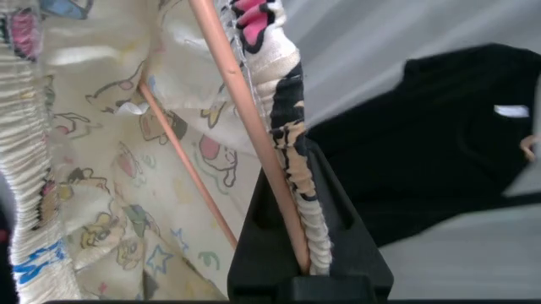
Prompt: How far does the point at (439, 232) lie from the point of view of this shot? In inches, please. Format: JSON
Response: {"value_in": 41}

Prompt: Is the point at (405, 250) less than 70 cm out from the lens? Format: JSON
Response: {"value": false}

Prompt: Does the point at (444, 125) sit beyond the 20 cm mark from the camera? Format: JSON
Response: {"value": true}

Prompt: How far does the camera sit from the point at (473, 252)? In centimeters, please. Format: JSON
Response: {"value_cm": 96}

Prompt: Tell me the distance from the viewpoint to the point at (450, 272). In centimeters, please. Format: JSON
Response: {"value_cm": 102}

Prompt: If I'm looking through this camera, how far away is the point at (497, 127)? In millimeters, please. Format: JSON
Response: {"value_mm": 429}

